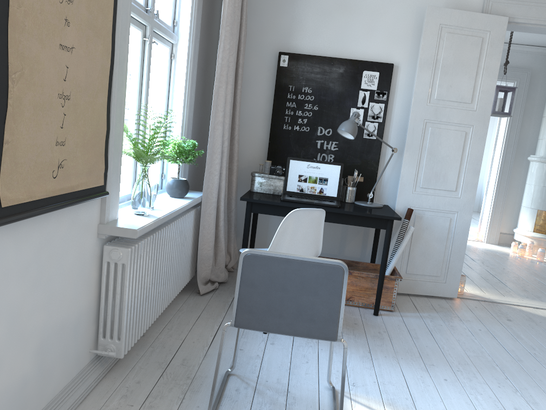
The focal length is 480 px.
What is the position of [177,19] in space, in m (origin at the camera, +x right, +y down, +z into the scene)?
(-0.63, -1.23, 3.21)

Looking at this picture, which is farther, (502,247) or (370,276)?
(502,247)

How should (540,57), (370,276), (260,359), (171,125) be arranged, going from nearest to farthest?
(260,359)
(171,125)
(370,276)
(540,57)

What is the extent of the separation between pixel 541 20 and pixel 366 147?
1.67 m

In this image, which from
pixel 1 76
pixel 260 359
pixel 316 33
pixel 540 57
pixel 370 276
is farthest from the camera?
pixel 540 57

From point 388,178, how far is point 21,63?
127 inches

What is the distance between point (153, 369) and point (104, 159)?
3.59 feet

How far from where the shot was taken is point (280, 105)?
407cm

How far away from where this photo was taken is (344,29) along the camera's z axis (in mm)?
3998

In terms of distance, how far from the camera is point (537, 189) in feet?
21.4

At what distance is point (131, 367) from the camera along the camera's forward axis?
242 centimetres

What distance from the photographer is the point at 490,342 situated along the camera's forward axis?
130 inches

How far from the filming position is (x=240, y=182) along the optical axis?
4252 mm

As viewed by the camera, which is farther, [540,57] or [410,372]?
[540,57]

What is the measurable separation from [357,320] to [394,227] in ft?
3.12

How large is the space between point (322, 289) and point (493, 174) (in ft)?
20.0

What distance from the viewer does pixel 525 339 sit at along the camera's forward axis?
11.3ft

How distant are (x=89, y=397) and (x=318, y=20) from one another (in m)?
3.26

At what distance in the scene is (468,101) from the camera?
153 inches

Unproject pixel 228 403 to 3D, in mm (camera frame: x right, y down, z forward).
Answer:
(-204, 913, 2205)

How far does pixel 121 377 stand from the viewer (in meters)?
2.32

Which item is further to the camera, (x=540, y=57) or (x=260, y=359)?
(x=540, y=57)

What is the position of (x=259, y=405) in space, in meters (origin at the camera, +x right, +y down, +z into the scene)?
(-0.06, 0.93, 2.21)
